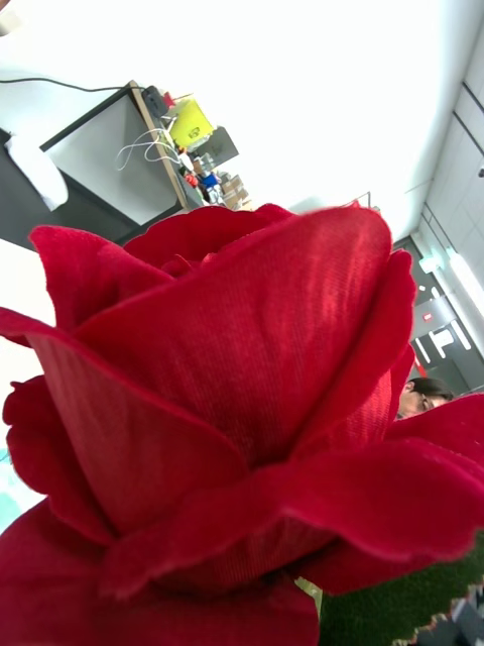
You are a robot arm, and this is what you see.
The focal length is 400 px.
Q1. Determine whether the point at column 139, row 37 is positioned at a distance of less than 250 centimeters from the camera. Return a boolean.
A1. True

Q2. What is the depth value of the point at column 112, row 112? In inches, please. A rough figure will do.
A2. Approximately 80 inches

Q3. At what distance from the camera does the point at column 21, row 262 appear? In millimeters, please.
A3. Approximately 511 millimeters

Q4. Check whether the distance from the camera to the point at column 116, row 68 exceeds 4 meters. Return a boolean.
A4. False

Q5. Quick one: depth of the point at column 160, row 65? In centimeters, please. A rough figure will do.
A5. Approximately 190 centimeters

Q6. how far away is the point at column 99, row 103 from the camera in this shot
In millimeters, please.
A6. Approximately 1952 millimeters

